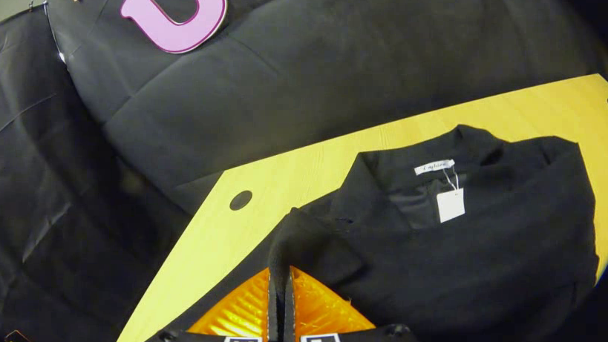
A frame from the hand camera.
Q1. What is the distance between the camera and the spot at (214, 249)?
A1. 33.4 cm

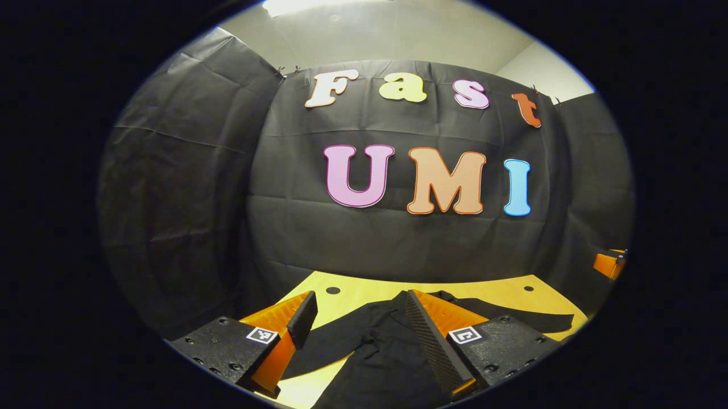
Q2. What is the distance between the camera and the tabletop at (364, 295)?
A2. 57.0 cm

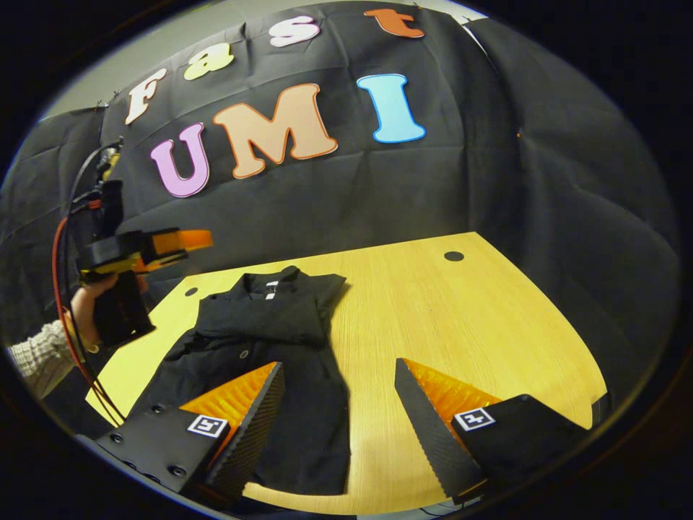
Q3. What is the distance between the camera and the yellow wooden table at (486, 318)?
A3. 33.7 cm

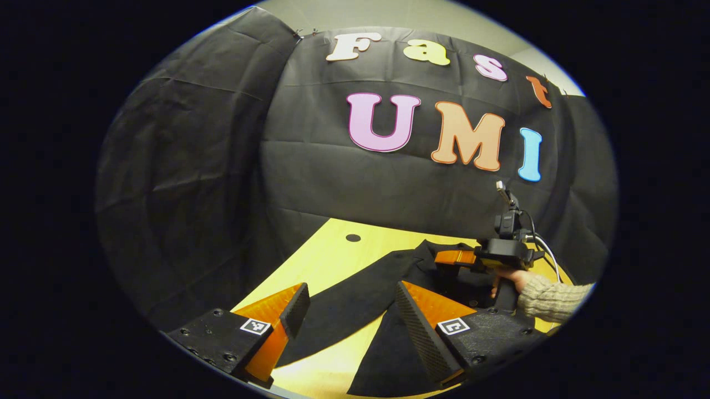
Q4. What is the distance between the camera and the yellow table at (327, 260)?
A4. 42.9 cm

